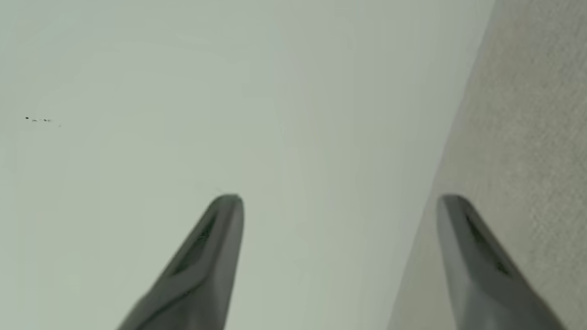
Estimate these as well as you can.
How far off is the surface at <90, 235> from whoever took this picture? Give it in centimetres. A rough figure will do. around 80 centimetres
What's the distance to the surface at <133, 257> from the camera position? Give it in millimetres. around 818 millimetres
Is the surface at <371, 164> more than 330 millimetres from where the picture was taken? yes
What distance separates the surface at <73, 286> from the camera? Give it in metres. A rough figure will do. around 0.86 metres
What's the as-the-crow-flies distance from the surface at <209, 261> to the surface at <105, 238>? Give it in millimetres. around 769 millimetres
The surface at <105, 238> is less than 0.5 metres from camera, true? no
